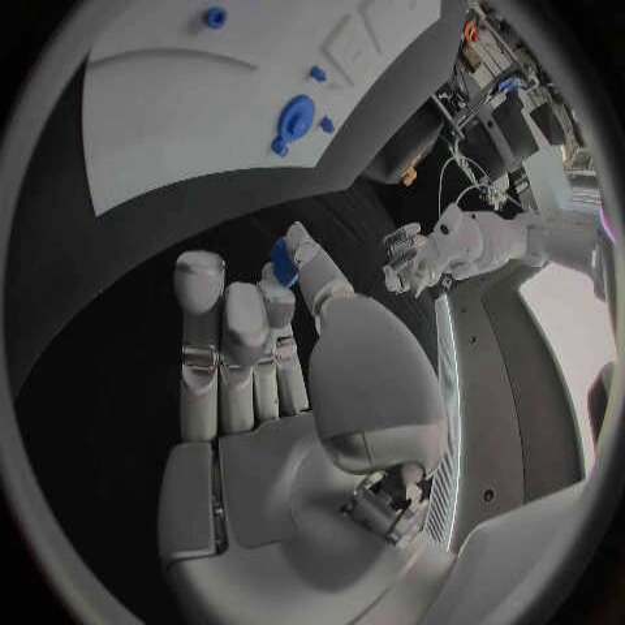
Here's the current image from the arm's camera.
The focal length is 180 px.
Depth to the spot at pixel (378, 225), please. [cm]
182.9 cm

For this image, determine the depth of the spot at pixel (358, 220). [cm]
154.3 cm

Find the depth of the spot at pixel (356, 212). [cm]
156.1 cm

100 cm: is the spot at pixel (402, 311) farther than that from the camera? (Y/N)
Y

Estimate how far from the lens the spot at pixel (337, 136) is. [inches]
11.9 in

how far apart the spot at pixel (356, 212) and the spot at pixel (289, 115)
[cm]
159.0 cm

